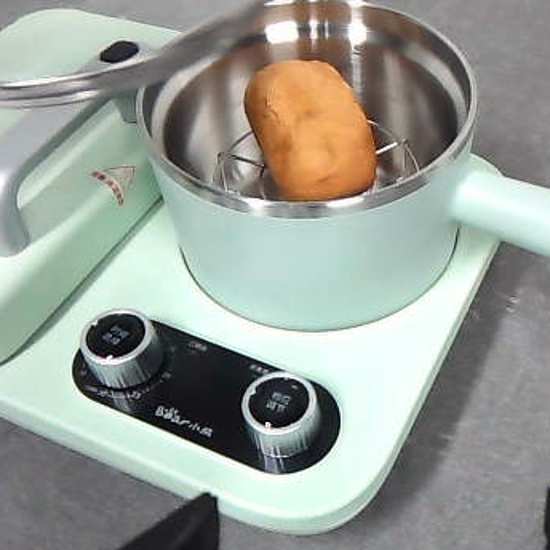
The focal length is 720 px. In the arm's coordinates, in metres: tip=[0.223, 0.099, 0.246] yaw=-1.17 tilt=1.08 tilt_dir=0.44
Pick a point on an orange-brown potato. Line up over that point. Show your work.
Orange-brown potato: pixel (309, 130)
Going straight down, the gripper lands: below the picture
Gap right in the picture ≈ -0.038 m
Gap up in the picture ≈ 0.229 m
Picture right, in the arm's axes = (cos(yaw), sin(yaw)) = (cos(-1.17), sin(-1.17)) = (0.390, -0.921)
Picture up, in the arm's axes = (-sin(yaw), cos(yaw)) = (0.921, 0.390)
Move = gap right × picture right + gap up × picture up = -0.038 × (0.390, -0.921) + 0.229 × (0.921, 0.390) = (0.196, 0.124) m
New position = tip + move = (0.223, 0.099) + (0.196, 0.124) = (0.419, 0.223) m
Length of the move = √(0.196² + 0.124²) = 0.232 m
Lined up before the move (within 0.02 m)? 0.232 ≥ 0.02, so no
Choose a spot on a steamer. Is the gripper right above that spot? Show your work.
Steamer: pixel (318, 266)
Going straight down, the gripper lands: below the picture
Gap right in the picture ≈ -0.034 m
Gap up in the picture ≈ 0.176 m
Picture right, in the arm's axes = (cos(yaw), sin(yaw)) = (cos(-1.17), sin(-1.17)) = (0.390, -0.921)
Picture up, in the arm's axes = (-sin(yaw), cos(yaw)) = (0.921, 0.390)
Move = gap right × picture right + gap up × picture up = -0.034 × (0.390, -0.921) + 0.176 × (0.921, 0.390) = (0.149, 0.100) m
New position = tip + move = (0.223, 0.099) + (0.149, 0.100) = (0.372, 0.199) m
Length of the move = √(0.149² + 0.100²) = 0.179 m
Lined up (within 0.02 m)? 0.179 ≥ 0.02, so no
